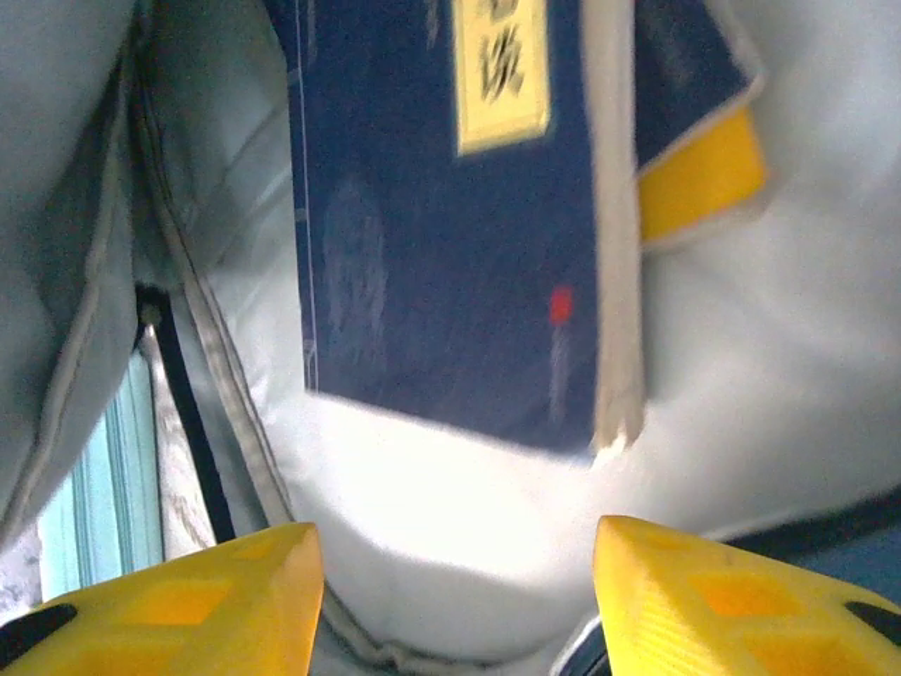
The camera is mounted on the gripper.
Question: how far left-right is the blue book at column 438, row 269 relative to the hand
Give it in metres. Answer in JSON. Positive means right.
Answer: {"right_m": -0.005}

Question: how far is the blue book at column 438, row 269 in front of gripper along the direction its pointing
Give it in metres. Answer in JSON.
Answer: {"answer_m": 0.081}

